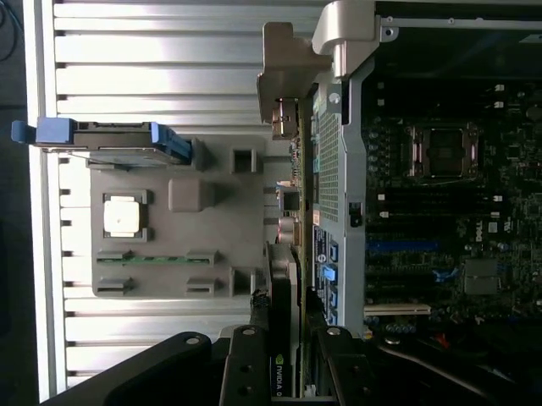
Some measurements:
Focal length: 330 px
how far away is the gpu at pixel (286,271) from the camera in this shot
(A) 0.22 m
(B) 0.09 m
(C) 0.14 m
C
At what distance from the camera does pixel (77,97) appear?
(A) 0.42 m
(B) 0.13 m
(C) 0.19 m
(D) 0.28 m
A
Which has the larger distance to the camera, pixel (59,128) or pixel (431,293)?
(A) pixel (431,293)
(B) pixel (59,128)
A
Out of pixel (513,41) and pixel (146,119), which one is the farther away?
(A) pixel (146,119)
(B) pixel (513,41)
A
